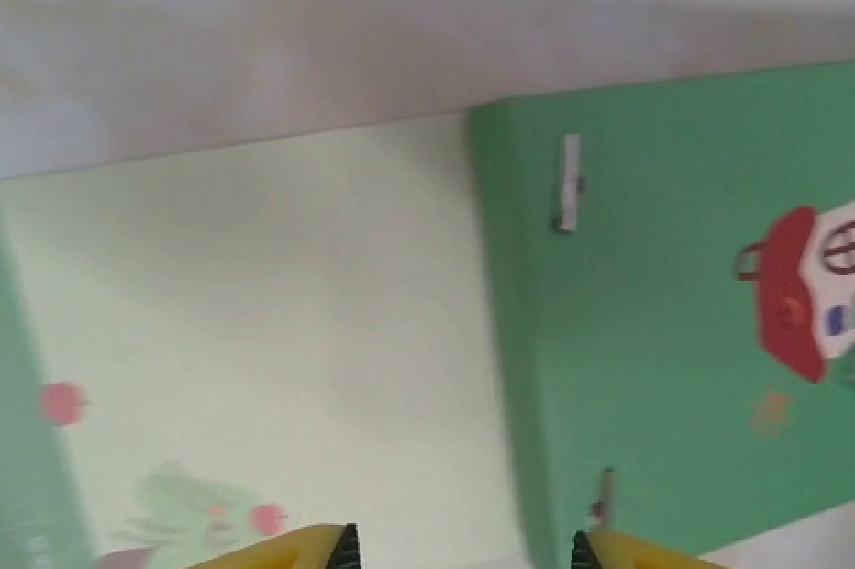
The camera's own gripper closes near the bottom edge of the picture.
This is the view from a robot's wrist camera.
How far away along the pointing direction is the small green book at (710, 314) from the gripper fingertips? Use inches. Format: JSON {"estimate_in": 1.9}
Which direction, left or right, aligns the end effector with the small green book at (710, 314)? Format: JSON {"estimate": "right"}
